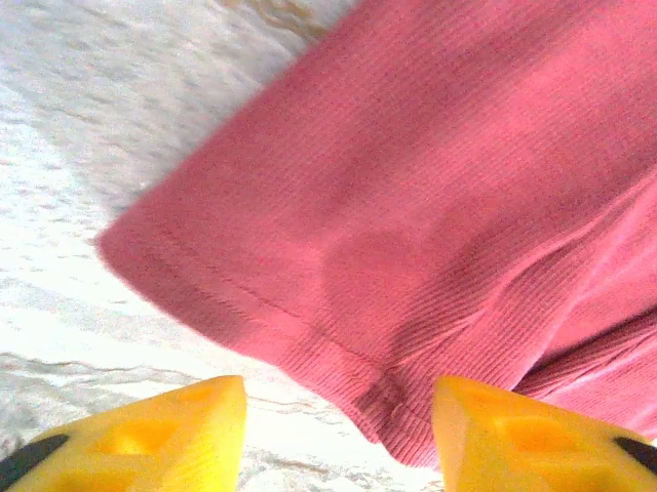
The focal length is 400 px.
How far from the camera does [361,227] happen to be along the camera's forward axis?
10.6 centimetres

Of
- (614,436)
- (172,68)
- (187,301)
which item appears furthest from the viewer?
(187,301)

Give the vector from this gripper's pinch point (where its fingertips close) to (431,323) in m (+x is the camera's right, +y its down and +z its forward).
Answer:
(0.028, -0.012, 0.026)

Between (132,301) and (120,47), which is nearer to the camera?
(120,47)

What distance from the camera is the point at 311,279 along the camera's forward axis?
0.11 meters

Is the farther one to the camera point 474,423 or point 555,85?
point 555,85

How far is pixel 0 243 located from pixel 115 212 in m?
0.03

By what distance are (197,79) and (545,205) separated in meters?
0.09

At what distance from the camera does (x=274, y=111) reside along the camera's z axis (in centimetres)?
9.0

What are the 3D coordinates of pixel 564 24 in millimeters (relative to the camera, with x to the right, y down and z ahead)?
(50, -49, 87)

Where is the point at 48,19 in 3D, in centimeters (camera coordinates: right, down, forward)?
(-5.6, -4.4, 7.8)

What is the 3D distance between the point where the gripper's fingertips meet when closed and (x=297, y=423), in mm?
72

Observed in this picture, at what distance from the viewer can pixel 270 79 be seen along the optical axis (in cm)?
8.8

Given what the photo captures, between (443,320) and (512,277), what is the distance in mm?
23

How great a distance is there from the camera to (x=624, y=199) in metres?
0.11

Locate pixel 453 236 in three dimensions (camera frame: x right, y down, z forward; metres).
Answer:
(0.033, -0.003, 0.112)

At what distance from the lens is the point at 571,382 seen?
143mm

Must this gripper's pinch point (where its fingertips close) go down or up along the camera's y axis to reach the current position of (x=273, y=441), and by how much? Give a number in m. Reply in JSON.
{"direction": "down", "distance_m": 0.042}

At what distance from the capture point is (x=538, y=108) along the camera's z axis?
0.311 feet

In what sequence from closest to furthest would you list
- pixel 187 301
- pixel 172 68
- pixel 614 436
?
pixel 614 436, pixel 172 68, pixel 187 301

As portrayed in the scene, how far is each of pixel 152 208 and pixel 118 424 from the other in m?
0.05

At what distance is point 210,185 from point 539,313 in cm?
9.7

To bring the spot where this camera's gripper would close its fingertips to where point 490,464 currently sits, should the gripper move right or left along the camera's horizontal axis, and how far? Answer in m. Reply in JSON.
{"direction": "right", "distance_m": 0.023}

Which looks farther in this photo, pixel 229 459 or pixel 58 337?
pixel 58 337

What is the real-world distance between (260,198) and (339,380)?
0.07 m

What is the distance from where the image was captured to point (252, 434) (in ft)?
0.51

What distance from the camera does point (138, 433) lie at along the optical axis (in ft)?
0.23
